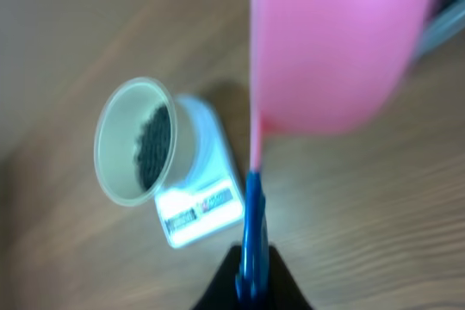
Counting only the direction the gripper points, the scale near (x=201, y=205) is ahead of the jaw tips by 27 cm.
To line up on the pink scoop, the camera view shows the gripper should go up.
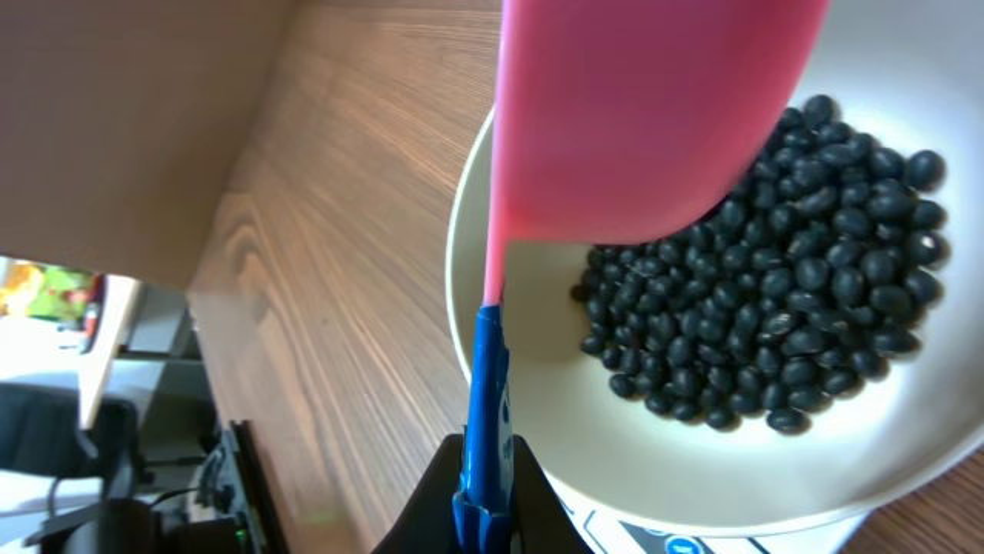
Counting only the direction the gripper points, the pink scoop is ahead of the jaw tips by 1 cm.
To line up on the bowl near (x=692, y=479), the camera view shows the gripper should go down.
